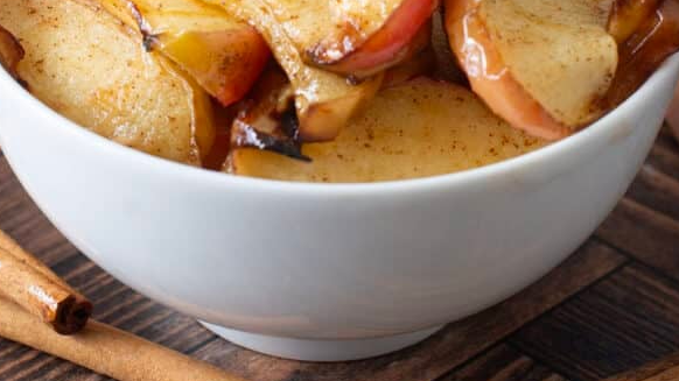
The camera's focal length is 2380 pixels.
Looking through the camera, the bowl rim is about 384 mm away.
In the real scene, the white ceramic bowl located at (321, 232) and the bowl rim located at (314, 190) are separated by 9 mm, point to point.
